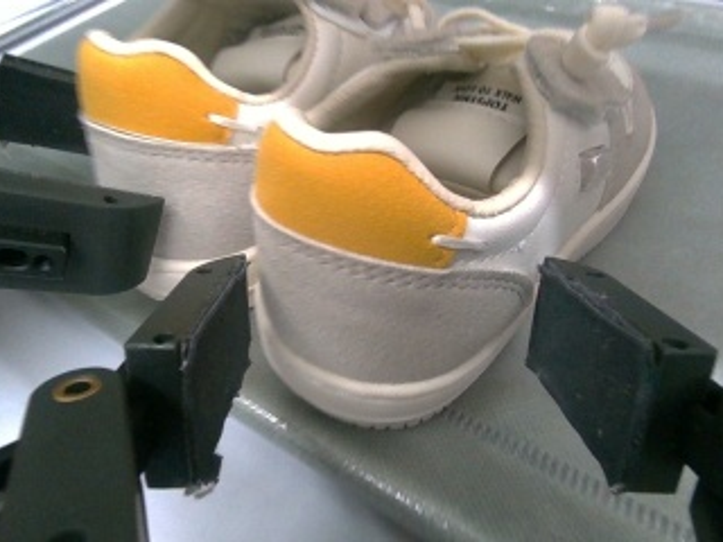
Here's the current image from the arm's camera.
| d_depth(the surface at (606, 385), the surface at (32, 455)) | 23 millimetres |
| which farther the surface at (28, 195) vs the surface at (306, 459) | the surface at (306, 459) |
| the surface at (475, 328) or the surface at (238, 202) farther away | the surface at (238, 202) |
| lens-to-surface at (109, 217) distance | 94 millimetres |
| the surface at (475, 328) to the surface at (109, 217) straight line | 73 millimetres |
